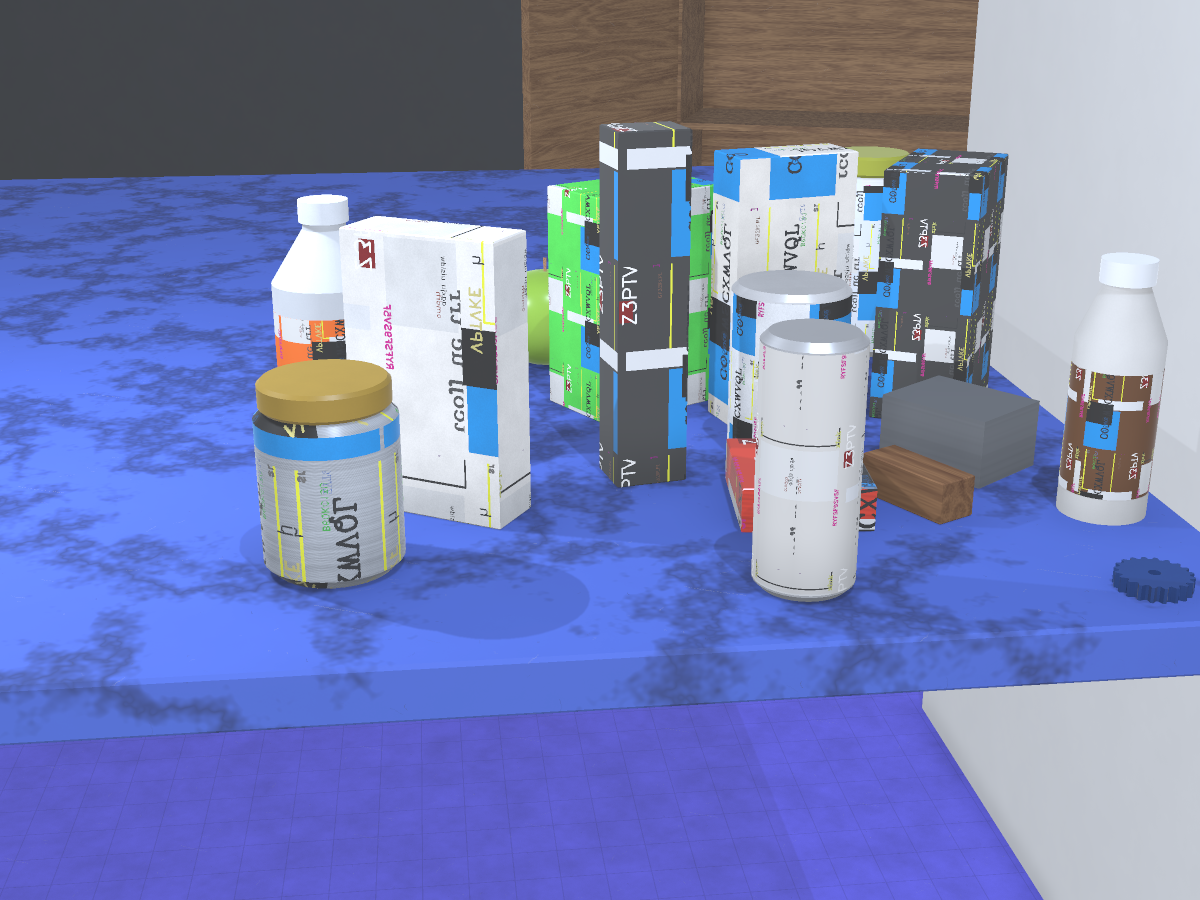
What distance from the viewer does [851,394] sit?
0.72m

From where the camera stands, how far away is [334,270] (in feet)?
2.92

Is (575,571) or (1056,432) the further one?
(1056,432)

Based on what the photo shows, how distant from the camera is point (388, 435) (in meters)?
0.76

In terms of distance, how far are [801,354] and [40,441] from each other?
536 millimetres

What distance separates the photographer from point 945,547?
2.685 feet

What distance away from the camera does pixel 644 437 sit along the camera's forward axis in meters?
0.90

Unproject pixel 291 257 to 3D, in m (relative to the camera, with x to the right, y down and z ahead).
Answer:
(-0.184, -0.115, 0.899)

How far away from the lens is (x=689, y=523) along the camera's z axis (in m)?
0.85

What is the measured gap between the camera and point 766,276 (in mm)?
942

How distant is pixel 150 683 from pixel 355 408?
16.2cm

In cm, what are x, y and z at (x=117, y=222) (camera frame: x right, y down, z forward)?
(-53.4, -25.2, 166.9)

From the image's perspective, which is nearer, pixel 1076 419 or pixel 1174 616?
pixel 1174 616

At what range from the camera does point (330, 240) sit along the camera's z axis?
2.934 ft

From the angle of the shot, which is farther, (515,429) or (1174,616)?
(515,429)

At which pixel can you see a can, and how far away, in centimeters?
(809, 458), 72.4 centimeters

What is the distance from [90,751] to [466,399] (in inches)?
65.04

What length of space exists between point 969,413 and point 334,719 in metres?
0.43
